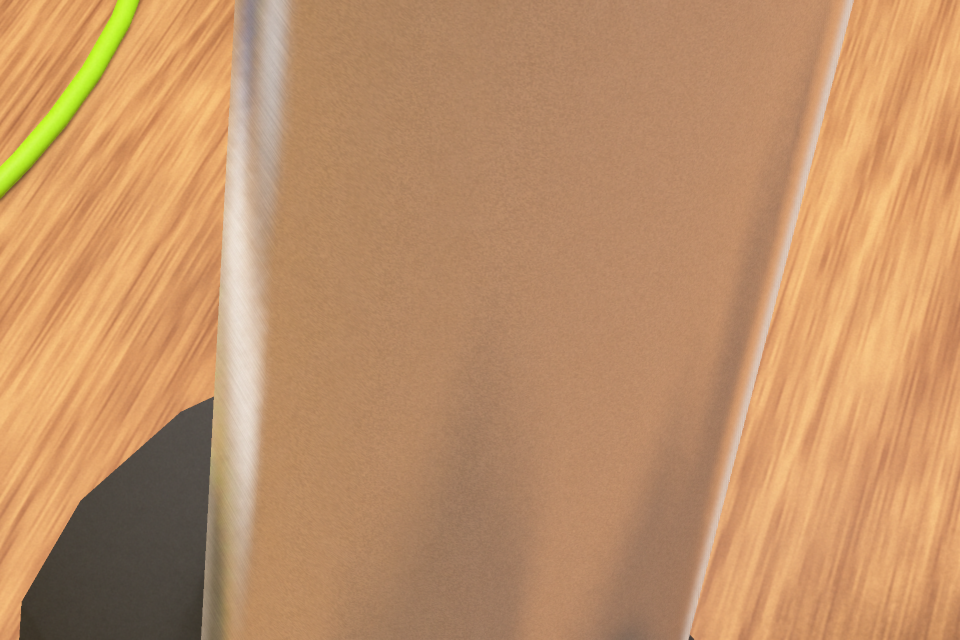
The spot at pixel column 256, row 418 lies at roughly 302 millimetres from the camera.
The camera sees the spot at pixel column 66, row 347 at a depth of 591 millimetres.
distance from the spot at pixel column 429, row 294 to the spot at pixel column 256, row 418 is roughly 43 millimetres
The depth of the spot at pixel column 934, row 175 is 635 millimetres.
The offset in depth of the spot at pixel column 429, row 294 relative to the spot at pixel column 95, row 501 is -106 millimetres.
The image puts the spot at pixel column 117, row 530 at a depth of 372 millimetres.
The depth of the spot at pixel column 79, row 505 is 378 millimetres.
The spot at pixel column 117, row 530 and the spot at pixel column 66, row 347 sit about 226 millimetres from each other.
